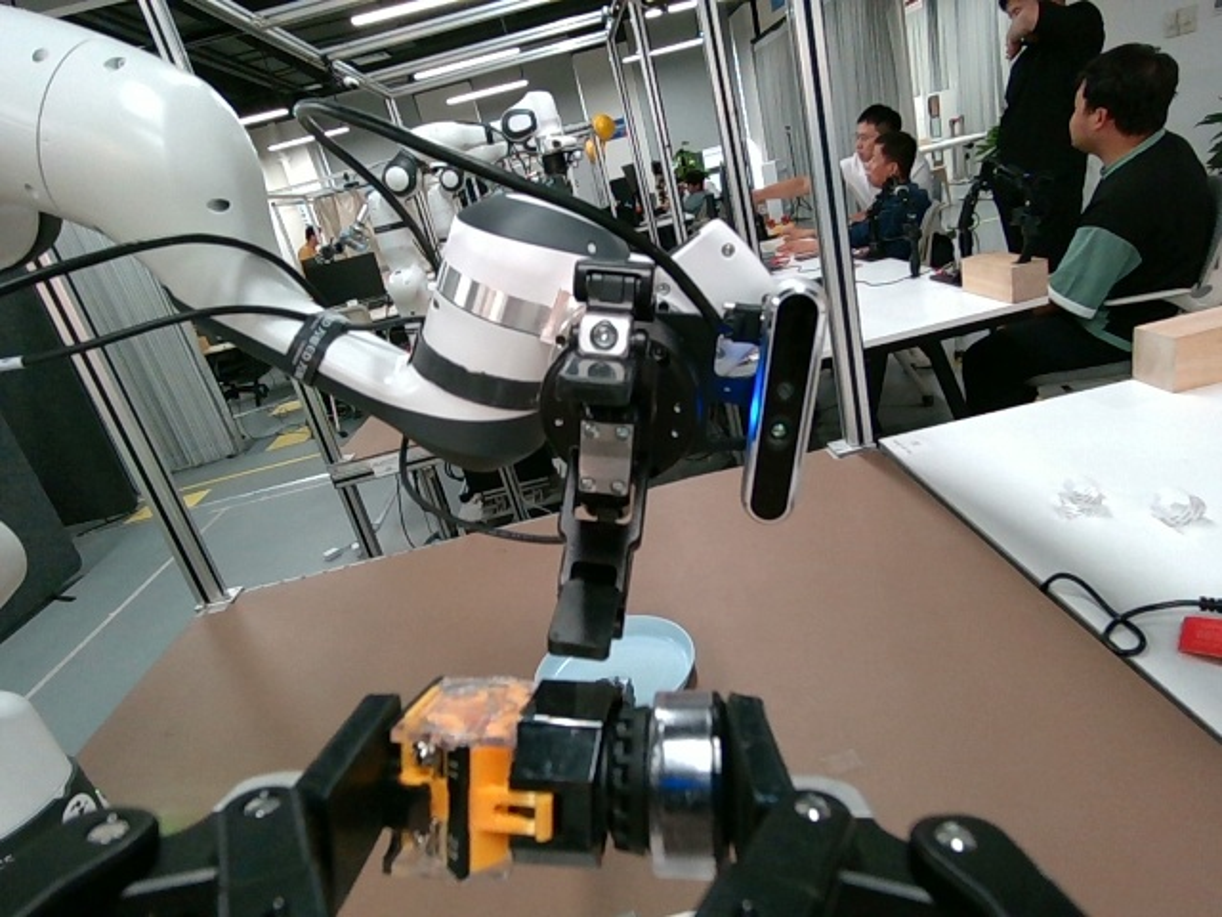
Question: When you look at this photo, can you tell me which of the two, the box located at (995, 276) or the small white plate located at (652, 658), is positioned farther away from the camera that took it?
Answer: I think the box.

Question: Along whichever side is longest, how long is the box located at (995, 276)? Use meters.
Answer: I make the box located at (995, 276) about 0.22 m.

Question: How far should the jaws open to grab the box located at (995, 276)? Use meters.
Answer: I'd say 0.12 m.

